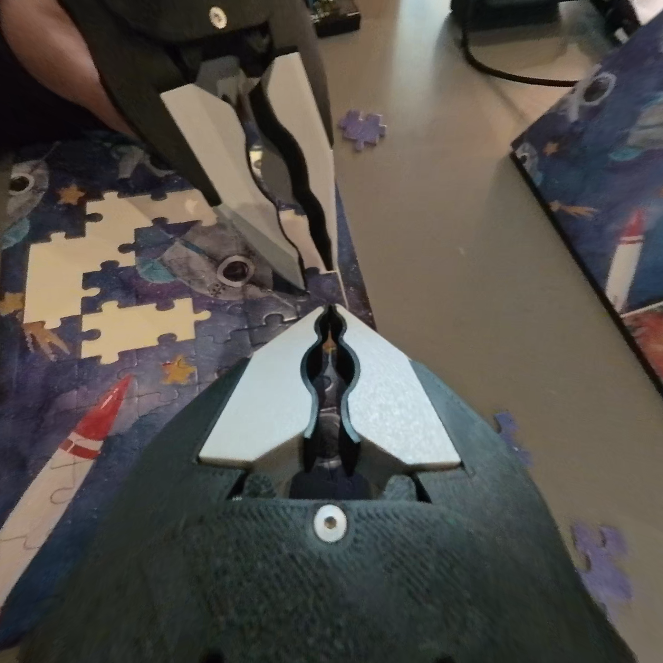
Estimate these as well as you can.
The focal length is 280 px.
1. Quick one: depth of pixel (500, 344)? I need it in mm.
175 mm
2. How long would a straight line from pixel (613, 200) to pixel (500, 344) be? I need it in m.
0.117 m
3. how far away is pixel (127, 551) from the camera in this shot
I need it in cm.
4.9 cm
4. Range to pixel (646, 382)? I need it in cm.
17.3 cm
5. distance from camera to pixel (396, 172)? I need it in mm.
210 mm
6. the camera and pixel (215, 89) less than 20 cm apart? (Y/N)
Y
